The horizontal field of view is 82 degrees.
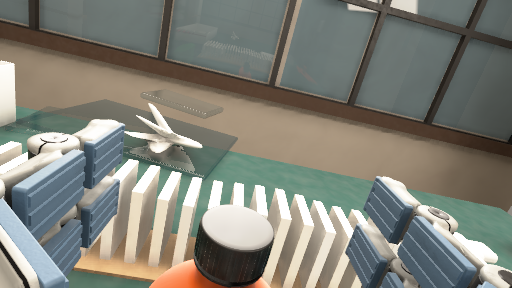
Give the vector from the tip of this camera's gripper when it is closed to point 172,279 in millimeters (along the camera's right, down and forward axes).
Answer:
(-46, 58, 33)

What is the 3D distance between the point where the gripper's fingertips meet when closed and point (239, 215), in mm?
31

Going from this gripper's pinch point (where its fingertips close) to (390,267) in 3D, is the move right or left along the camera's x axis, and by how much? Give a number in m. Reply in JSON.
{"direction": "right", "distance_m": 0.063}

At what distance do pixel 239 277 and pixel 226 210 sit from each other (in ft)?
0.125

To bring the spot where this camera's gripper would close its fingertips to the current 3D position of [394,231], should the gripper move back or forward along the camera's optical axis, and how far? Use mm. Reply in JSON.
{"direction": "back", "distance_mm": 23}

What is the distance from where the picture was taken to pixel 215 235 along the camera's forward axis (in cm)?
15.0

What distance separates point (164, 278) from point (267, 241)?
0.079 meters

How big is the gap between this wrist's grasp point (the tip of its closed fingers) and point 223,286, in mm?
52

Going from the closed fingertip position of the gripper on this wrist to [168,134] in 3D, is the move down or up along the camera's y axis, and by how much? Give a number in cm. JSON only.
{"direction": "up", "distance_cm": 5.1}

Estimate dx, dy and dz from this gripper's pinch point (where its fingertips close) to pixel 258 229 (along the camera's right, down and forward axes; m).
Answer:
(0.006, 0.023, 0.017)

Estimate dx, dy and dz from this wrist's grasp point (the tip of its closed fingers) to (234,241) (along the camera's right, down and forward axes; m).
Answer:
(-0.006, 0.025, 0.003)

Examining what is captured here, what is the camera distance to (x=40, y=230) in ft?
0.272

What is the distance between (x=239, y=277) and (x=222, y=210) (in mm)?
38

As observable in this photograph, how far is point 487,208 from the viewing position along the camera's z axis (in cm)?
107.8

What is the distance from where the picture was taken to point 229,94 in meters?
1.912

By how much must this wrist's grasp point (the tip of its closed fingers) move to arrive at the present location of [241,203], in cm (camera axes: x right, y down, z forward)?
(-1.7, 6.7, 30.7)

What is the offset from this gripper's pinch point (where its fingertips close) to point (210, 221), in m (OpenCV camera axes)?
(-0.020, 0.017, 0.013)

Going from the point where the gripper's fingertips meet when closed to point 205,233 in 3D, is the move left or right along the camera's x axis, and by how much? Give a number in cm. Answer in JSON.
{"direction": "left", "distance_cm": 2.1}

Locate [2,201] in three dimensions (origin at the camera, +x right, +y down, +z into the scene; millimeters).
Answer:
(-59, 13, 68)

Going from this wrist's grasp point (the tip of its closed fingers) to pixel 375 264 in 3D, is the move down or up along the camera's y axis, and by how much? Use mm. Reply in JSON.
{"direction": "down", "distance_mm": 29}
